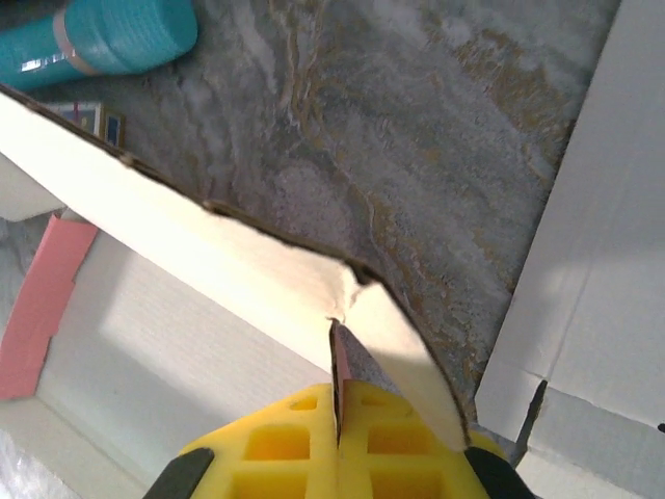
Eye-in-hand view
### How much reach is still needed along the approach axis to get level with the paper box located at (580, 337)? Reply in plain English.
The approach-axis offset between the TCP and the paper box located at (580, 337) is 7.8 cm.

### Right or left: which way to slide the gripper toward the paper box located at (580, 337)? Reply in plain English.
In the photo, the paper box located at (580, 337) is found to the right of the gripper.

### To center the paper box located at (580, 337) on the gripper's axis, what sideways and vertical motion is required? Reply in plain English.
In gripper coordinates, pointing the fingers straight at the paper box located at (580, 337) calls for a shift of 11.1 cm to the right and 4.1 cm down.

